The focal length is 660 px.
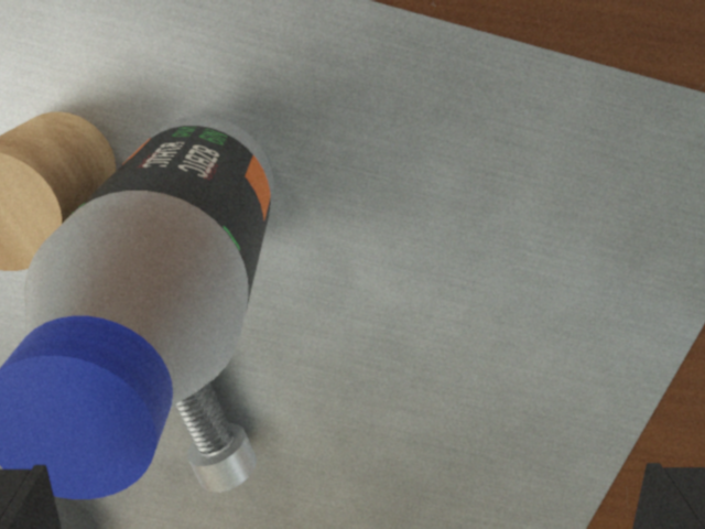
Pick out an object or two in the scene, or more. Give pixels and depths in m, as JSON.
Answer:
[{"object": "cylinder", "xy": [20, 189], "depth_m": 0.176}, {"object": "bolt", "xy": [215, 443], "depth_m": 0.255}, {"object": "bottle", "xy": [131, 309], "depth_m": 0.120}]

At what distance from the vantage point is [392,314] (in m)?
0.26

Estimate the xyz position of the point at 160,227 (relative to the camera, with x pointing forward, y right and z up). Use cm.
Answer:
(13.4, -4.0, 0.8)

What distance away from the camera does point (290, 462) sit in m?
0.28

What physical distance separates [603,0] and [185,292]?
16.5cm

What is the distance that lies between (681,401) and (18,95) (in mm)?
279

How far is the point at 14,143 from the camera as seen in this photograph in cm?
18.0

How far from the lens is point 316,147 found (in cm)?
22.6

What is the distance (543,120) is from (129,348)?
0.544 feet

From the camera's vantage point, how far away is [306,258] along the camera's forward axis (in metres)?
0.24

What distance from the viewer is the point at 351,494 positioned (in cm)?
29.2

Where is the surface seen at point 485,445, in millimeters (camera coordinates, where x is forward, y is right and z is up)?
(282, 56, -77)

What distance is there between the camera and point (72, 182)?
18.9 cm

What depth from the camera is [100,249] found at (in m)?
0.13
